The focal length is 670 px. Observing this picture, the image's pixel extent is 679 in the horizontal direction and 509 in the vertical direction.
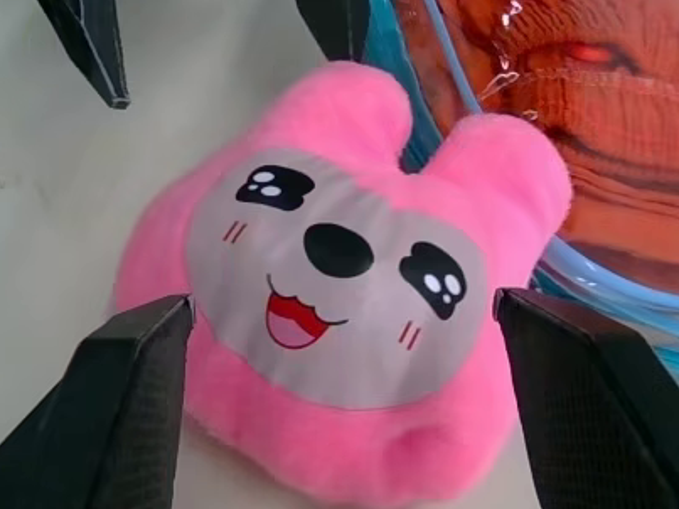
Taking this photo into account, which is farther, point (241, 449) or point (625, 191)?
point (625, 191)

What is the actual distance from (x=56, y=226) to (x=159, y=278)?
69mm

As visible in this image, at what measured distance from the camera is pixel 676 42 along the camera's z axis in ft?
0.733

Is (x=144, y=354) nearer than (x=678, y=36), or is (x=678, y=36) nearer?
(x=144, y=354)

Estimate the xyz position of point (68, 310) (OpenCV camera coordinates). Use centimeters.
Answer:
(-7.2, 1.5, 17.4)

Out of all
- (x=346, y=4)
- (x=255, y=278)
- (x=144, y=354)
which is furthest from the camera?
(x=346, y=4)

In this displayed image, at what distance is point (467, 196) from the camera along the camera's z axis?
5.75 inches

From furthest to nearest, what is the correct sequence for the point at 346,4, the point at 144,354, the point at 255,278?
the point at 346,4 > the point at 255,278 > the point at 144,354

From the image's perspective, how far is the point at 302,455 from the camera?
130 mm

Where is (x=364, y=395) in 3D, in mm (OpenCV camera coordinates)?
(5, 27, 126)

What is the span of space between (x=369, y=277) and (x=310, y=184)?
2.5cm

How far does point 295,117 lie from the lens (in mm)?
151

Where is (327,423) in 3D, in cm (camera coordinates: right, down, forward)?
(-0.2, 3.3, 12.7)

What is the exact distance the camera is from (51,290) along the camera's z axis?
177 mm

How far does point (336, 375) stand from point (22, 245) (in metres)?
0.110

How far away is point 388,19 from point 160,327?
16.1cm

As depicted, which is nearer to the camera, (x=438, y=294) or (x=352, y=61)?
(x=438, y=294)

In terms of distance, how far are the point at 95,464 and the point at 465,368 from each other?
82mm

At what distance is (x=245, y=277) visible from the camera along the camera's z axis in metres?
0.128

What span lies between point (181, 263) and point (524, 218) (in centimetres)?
7.5

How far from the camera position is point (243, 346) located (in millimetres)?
129

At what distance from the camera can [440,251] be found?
13.3 cm

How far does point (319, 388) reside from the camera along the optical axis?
0.126m
